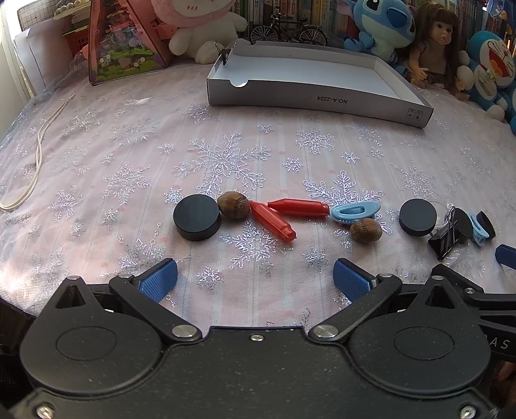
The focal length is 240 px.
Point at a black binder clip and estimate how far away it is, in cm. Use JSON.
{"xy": [447, 238], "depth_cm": 15.1}
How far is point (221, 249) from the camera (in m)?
0.160
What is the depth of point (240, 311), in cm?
13.4
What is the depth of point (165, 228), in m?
0.168
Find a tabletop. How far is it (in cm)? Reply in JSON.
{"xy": [135, 151], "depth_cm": 22.2}
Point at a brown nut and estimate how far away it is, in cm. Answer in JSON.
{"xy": [234, 205], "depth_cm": 16.8}
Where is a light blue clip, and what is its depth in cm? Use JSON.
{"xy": [353, 212], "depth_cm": 16.8}
